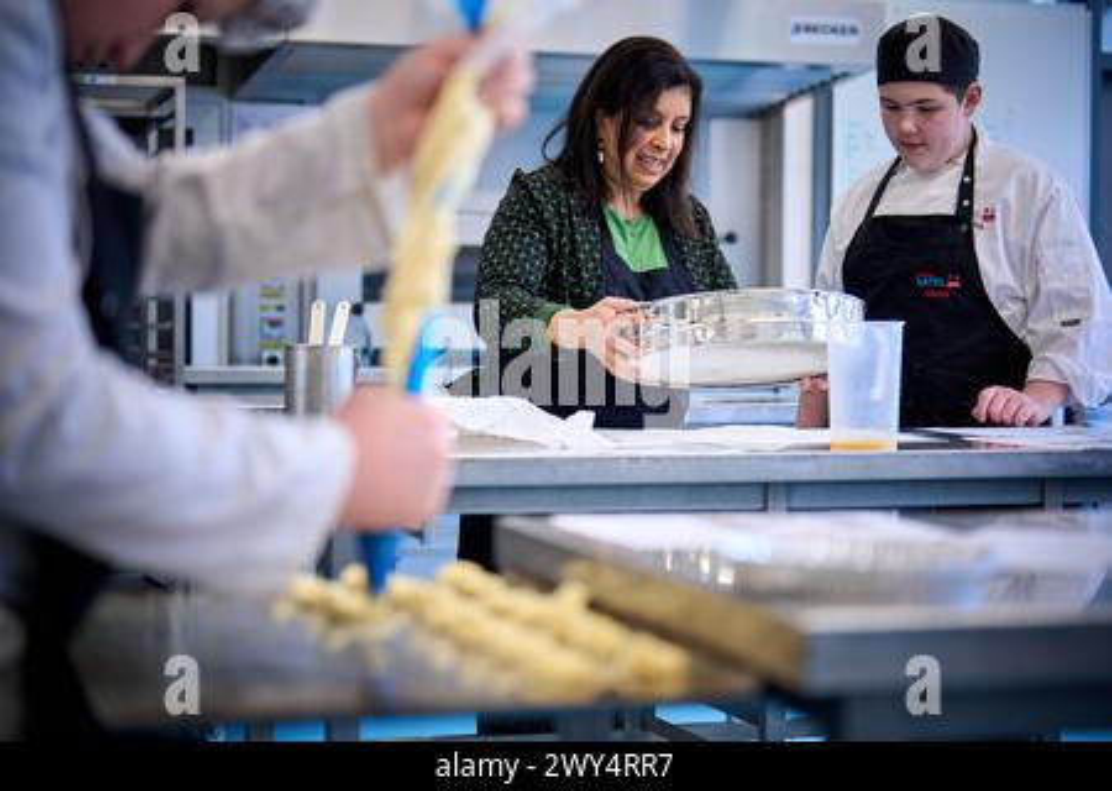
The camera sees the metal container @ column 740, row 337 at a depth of 162.0 in.
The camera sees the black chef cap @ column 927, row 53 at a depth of 184.3 in.
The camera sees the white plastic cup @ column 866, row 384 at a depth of 149.7 in.
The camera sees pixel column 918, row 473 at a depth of 151.5 in.
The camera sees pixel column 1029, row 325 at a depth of 183.5 in.
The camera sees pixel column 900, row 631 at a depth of 88.8 in.
